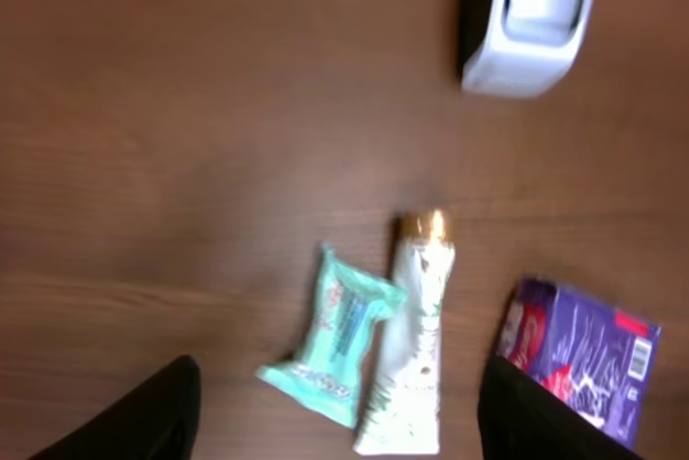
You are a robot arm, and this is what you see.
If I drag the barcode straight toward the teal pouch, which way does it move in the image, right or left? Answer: left
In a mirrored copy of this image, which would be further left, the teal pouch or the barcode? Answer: the barcode
